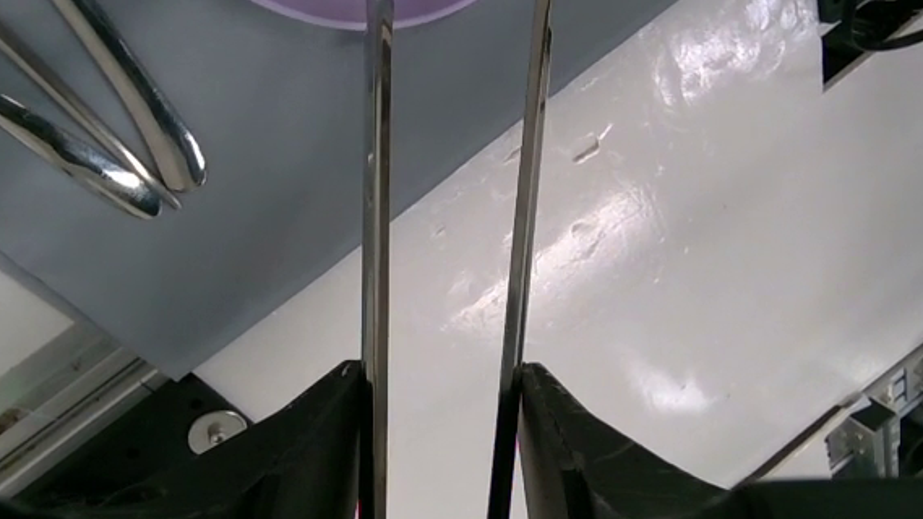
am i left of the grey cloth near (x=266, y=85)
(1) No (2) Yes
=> (1) No
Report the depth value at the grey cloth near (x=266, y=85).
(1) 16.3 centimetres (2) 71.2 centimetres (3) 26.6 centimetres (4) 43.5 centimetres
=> (3) 26.6 centimetres
